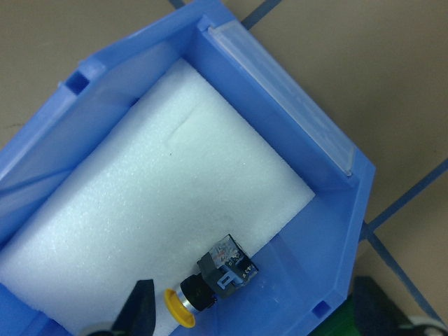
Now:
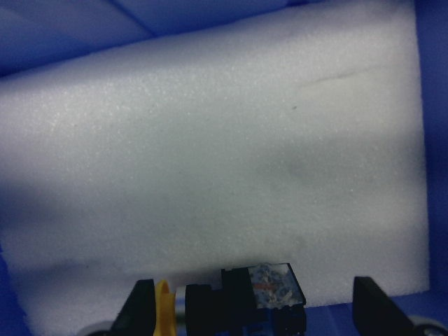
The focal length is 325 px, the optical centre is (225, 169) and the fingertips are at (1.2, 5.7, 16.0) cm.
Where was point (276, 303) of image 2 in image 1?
[226, 259]
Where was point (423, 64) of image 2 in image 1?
[218, 89]
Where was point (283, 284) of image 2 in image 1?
[227, 247]
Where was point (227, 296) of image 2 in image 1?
[202, 273]
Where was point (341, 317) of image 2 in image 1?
[277, 244]
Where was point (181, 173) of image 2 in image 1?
[139, 227]
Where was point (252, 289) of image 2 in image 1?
[213, 261]
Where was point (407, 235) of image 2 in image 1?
[279, 175]
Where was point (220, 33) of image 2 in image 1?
[106, 143]
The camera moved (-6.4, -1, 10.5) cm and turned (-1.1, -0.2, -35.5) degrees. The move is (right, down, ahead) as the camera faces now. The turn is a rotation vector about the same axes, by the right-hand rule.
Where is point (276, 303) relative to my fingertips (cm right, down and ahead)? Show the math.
In image 1: (226, 259)
Lens distortion: small
Corrected for the turn = (226, 259) rotated by (1.1, 0.2, 35.5) degrees = (177, 237)
Shift in x = 177 - 276 = -99 px
Pixels from centre = 177 - 225 = -48 px
Depth = (focal length * move right - pixels from centre * move ahead) / shift = (325 * (-6.4) - (-48) * 10.5) / (-99) = (-2080 - (-504)) / (-99) = -1576 / (-99) = 15.9 cm
Right of the camera = (x - centre x) * depth / focal length = (276 - 225) * 15.9 / 325 = 2.5 cm
Down from the camera = (y - centre y) * depth / focal length = (303 - 169) * 15.9 / 325 = 6.6 cm
From the fingertips = (right, down, depth) - fingertips = (2.5, 6.6, 15.9) - (1.2, 5.7, 16.0) = (1.3, 0.9, -0.1) cm
Between the fingers? yes
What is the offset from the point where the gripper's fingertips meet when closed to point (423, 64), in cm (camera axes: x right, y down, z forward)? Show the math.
In image 1: (218, 89)
Lens distortion: small
Corrected for the turn = (218, 89) rotated by (1.1, 0.2, 35.5) degrees = (269, 94)
Shift in x = 269 - 423 = -154 px
Pixels from centre = 269 - 225 = 44 px
Depth = (focal length * move right - pixels from centre * move ahead) / shift = (325 * (-6.4) - 44 * 10.5) / (-154) = (-2080 - 462) / (-154) = -2542 / (-154) = 16.5 cm
Right of the camera = (x - centre x) * depth / focal length = (423 - 225) * 16.5 / 325 = 10.1 cm
Down from the camera = (y - centre y) * depth / focal length = (64 - 169) * 16.5 / 325 = -5.3 cm
From the fingertips = (right, down, depth) - fingertips = (10.1, -5.3, 16.5) - (1.2, 5.7, 16.0) = (8.9, -11.0, 0.5) cm
Between the fingers? no
